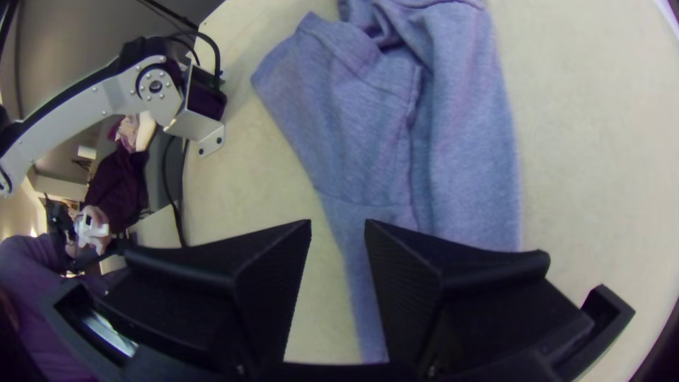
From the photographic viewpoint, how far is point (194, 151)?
0.931 feet

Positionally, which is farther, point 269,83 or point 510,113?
point 269,83

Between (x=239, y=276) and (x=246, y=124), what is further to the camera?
(x=246, y=124)

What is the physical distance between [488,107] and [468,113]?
1.6 centimetres

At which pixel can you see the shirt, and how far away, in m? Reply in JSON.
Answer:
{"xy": [466, 142], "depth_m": 0.119}

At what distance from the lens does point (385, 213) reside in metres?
0.129

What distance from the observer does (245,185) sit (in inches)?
8.93

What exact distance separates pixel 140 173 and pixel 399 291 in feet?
6.880

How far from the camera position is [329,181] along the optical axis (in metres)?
0.160

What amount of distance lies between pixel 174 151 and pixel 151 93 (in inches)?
6.72

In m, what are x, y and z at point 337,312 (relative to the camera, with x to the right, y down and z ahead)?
(-0.002, 0.116, 0.163)

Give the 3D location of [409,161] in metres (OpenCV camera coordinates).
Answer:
(0.038, 0.000, 0.130)

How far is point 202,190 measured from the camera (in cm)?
26.2

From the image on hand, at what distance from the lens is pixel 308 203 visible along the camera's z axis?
0.190 m

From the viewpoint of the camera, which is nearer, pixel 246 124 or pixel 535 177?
pixel 535 177

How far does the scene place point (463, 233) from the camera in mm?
108

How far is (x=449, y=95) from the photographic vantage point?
11.9cm

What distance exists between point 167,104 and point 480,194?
0.871 ft
